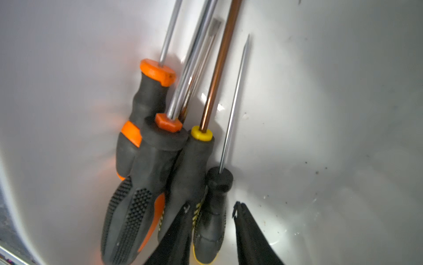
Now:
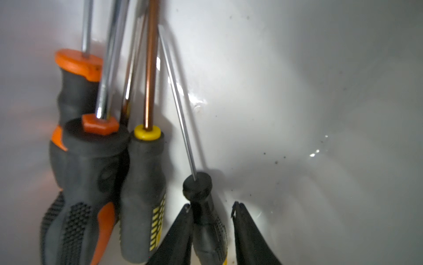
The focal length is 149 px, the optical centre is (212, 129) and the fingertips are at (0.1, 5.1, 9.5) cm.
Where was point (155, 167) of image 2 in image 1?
[203, 165]
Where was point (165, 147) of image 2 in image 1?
[213, 149]
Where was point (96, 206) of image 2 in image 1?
[155, 193]
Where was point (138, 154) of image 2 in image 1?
[194, 152]
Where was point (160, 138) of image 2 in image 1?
[212, 140]
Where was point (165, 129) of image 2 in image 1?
[215, 133]
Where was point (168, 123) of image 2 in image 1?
[218, 128]
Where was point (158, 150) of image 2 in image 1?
[210, 151]
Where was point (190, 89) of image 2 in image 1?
[243, 98]
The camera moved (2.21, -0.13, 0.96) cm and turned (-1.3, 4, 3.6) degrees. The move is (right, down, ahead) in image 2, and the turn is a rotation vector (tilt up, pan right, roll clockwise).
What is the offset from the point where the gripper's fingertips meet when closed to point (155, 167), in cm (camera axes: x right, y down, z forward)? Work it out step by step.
Match in image 1: (203, 165)
Lens distortion: small
Without the rotation = (203, 165) rotated by (1.3, -4, -3.6) degrees = (195, 162)
Parallax in x = 195 - 155 = 40 px
Pixels from centre = 195 - 212 = -17 px
Depth = (focal length · move right - pixels from centre · move ahead) / parallax = (149 · 2.21 - (-17) · 0.96) / 40 = (329.29 - (-16.32)) / 40 = 345.61 / 40 = 8.6 cm
Right of the camera ≈ -3.3 cm
Down from the camera ≈ 2.0 cm
Offset = (right, down, depth) - fingertips = (-3.3, 2.0, 8.6) - (0.1, 5.1, 9.5) = (-3.4, -3.1, -0.9) cm
Between the fingers? no
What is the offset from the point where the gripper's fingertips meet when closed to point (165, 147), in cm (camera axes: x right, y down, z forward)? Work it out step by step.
Match in image 1: (213, 149)
Lens distortion: small
Without the rotation = (213, 149) rotated by (1.3, -4, -3.6) degrees = (204, 146)
Parallax in x = 204 - 165 = 39 px
Pixels from centre = 204 - 212 = -8 px
Depth = (focal length · move right - pixels from centre · move ahead) / parallax = (149 · 2.21 - (-8) · 0.96) / 39 = (329.29 - (-7.68)) / 39 = 336.97 / 39 = 8.6 cm
Right of the camera = (x - centre x) · depth / focal length = (165 - 212) · 8.6 / 149 = -2.7 cm
Down from the camera = (y - centre y) · depth / focal length = (147 - 129) · 8.6 / 149 = 1.0 cm
Offset = (right, down, depth) - fingertips = (-2.7, 1.0, 8.6) - (0.1, 5.1, 9.5) = (-2.8, -4.1, -0.9) cm
Between the fingers? no
